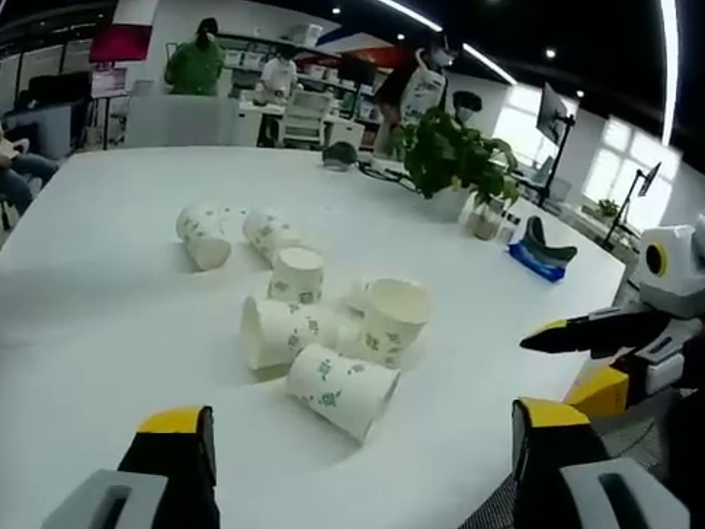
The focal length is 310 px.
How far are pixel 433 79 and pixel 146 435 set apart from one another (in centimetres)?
193.2

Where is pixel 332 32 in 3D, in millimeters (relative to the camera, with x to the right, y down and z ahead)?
(-398, -4183, 4404)

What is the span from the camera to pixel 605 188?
378.5cm

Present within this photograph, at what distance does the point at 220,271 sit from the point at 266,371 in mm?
183

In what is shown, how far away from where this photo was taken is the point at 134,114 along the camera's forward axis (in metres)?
0.775

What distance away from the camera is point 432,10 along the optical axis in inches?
128.01

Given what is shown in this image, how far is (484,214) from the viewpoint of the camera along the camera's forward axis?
32.04 inches

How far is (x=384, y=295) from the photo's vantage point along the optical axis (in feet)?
1.039

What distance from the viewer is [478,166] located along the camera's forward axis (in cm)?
74.9

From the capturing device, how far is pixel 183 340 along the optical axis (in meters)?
0.291

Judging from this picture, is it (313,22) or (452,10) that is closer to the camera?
(452,10)

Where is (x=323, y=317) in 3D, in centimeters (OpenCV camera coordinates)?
(-3.0, 5.4, 30.8)

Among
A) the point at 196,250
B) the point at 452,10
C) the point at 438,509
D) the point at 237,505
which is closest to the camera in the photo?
the point at 237,505

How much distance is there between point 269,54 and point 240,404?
5226 millimetres

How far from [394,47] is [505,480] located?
21.940ft

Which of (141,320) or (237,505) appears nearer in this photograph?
(237,505)

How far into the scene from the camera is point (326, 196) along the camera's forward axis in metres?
0.776

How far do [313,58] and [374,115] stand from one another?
1556 millimetres

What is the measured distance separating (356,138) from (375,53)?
128.14 inches

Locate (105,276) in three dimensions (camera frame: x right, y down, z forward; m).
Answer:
(-0.342, 0.017, 0.324)

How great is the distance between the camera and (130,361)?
24.3 cm

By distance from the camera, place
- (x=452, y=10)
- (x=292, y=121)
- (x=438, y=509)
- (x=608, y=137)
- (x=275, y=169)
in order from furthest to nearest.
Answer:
(x=608, y=137), (x=452, y=10), (x=292, y=121), (x=275, y=169), (x=438, y=509)

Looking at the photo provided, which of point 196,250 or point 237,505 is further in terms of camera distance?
point 196,250
